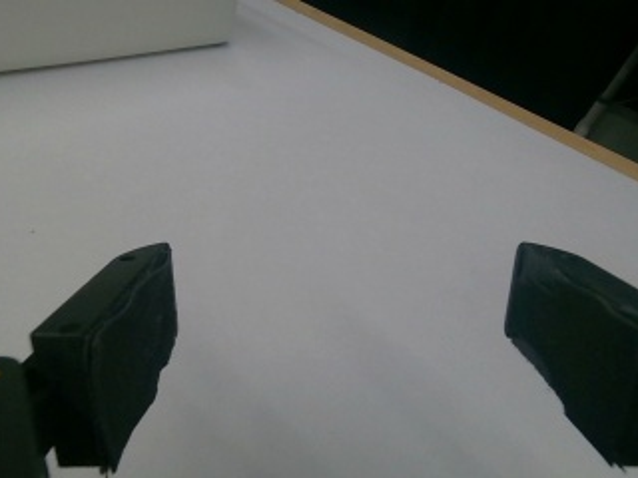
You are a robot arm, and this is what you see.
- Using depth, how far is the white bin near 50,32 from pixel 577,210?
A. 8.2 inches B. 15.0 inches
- B
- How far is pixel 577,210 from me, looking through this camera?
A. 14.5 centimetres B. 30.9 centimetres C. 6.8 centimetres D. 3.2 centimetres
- B
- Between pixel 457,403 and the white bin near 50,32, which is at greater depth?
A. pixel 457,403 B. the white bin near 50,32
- B
